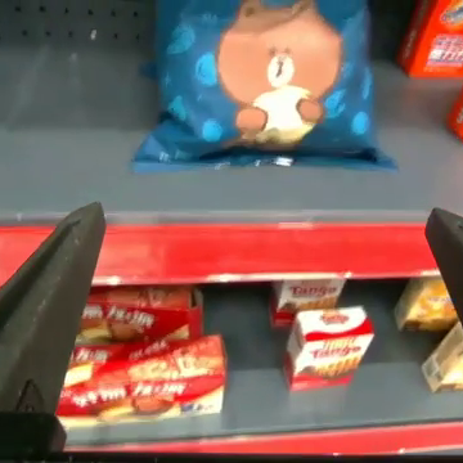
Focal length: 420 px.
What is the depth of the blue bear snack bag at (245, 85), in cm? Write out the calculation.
True span ≈ 17.0 cm
Endpoints: (160, 85), (372, 85)
Apparent span = 372 − 160 = 212 px
Distance from the camera = focal length × true span ÷ apparent span = 420 × 17.0 ÷ 212 = 33.7 cm
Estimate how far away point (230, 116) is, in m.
0.314
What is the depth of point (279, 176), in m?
0.340
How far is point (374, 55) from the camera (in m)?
0.549
